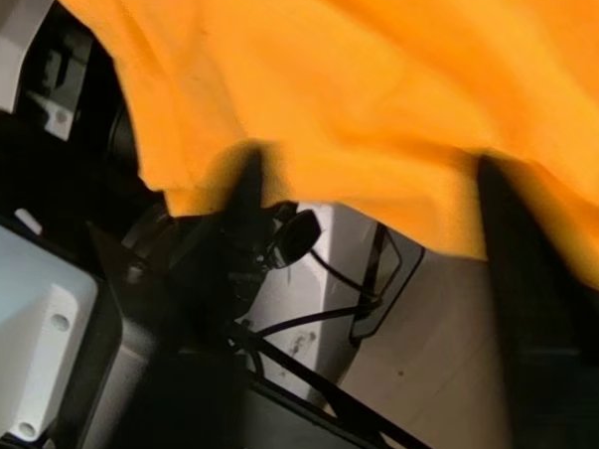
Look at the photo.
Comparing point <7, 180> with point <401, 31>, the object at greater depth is point <7, 180>.
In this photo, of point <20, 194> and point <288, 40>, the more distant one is point <20, 194>.
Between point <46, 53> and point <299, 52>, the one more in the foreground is point <299, 52>.
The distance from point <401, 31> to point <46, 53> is 62.7 cm.
